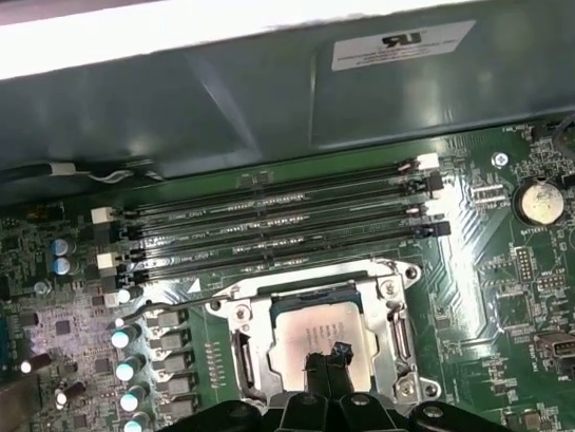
How far apart, point to point, are the case wall near [282, 76] and the coin battery near [539, 202]? (in millimetres) A rough figure will do. approximately 155 mm
i need the depth for the metal-framed socket near [241, 355]
(in millimetres) A rough figure will do. approximately 198 mm
Taking depth into account, what's the distance between the cpu near [300, 333] and the metal-framed socket near [241, 355]? (in millimetres) A rough figure will do. approximately 30 mm
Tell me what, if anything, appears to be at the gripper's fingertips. a small dark piece
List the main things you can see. circuit board, processor, memory slots, coin battery, capacitors, case wall, gripper
Distance of the cpu near [300, 333] from the lens? (in millimetres) A rough figure will do. approximately 193 mm
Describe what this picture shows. A black gripper reaches over a green computer motherboard, in front of a processor in a metal-framed socket with memory slots beyond it.
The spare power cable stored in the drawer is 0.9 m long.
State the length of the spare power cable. The spare power cable is 0.9 m long.
